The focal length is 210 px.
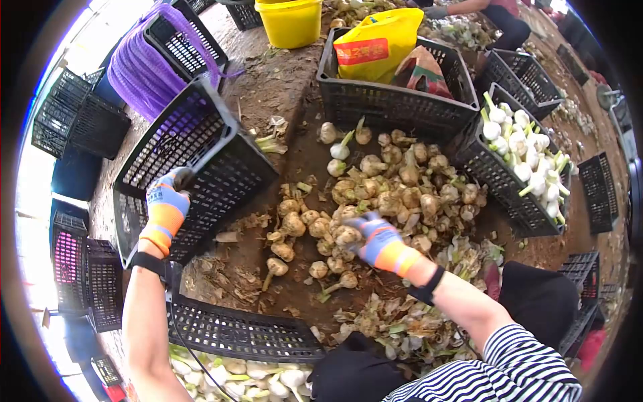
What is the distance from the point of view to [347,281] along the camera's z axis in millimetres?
548

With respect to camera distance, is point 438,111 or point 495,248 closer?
point 438,111

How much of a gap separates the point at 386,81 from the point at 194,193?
1.837ft

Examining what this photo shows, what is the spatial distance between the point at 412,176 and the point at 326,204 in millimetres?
266

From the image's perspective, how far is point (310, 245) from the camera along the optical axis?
1.946 ft

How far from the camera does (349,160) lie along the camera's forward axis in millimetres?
619

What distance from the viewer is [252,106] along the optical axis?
58.1 centimetres

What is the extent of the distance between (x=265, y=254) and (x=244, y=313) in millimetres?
193

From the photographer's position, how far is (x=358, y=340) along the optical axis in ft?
1.443

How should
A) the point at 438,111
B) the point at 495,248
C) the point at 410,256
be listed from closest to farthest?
the point at 410,256 → the point at 438,111 → the point at 495,248

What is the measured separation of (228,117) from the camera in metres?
0.306

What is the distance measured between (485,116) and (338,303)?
0.675 metres

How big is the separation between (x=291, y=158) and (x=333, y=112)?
195 millimetres

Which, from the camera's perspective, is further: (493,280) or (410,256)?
(493,280)

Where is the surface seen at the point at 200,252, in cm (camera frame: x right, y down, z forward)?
(-38.3, 12.4, 51.6)

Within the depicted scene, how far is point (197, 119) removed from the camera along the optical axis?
0.458 meters

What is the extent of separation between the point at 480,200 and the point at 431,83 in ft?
1.255

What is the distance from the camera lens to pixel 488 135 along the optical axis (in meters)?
0.387

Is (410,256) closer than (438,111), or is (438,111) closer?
(410,256)

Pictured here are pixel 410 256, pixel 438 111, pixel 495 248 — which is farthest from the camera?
pixel 495 248

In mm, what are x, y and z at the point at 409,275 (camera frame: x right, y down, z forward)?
(139, 114, 331)

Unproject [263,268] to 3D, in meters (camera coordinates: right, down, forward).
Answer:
(-0.196, 0.170, 0.570)

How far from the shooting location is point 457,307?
0.891 ft
